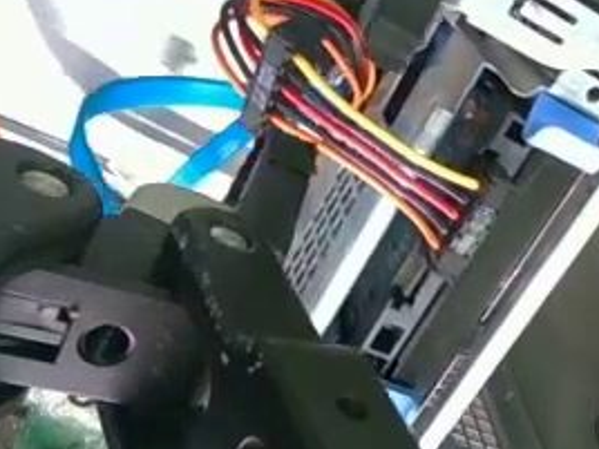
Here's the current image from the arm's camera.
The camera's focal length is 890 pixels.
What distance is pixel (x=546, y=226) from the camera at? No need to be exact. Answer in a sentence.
Pixel (x=546, y=226) is at a depth of 7 inches.
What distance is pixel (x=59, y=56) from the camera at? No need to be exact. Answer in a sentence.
Pixel (x=59, y=56) is at a depth of 13 inches.
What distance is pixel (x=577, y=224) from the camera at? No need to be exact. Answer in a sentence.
Pixel (x=577, y=224) is at a depth of 7 inches.
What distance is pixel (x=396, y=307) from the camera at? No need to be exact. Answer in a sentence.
Pixel (x=396, y=307) is at a depth of 8 inches.
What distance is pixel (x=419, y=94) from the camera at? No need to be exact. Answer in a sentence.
Pixel (x=419, y=94) is at a depth of 8 inches.
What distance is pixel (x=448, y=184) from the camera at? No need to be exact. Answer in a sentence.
Pixel (x=448, y=184) is at a depth of 7 inches.
